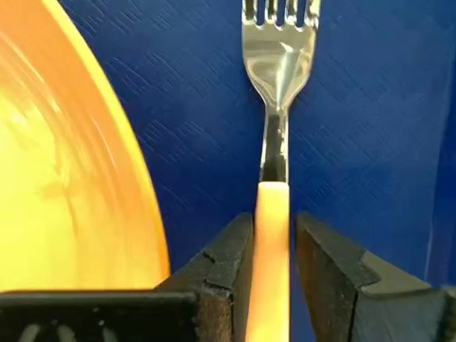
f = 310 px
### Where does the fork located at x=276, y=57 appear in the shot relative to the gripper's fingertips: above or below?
The fork located at x=276, y=57 appears above the gripper's fingertips in the shot.

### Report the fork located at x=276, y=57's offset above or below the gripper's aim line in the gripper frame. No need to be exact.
It's 6 centimetres up.

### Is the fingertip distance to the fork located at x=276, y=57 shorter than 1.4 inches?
Nope.

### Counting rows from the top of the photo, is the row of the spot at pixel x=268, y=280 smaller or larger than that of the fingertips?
The row number is larger for the spot at pixel x=268, y=280.

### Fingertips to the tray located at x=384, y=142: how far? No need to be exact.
The tray located at x=384, y=142 is 5 centimetres away.

